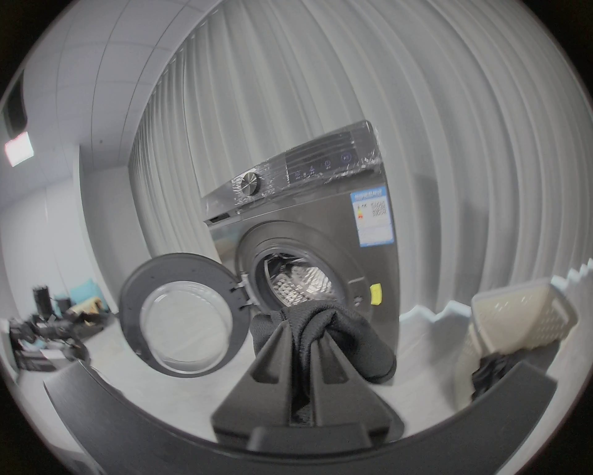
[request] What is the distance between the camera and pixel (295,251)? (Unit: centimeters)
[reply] Approximately 40.9 cm
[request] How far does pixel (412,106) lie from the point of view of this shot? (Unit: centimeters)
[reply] Approximately 44.0 cm
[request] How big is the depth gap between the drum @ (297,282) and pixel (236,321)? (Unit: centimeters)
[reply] Approximately 25.7 cm
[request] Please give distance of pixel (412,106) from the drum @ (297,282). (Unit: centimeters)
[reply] Approximately 93.8 cm
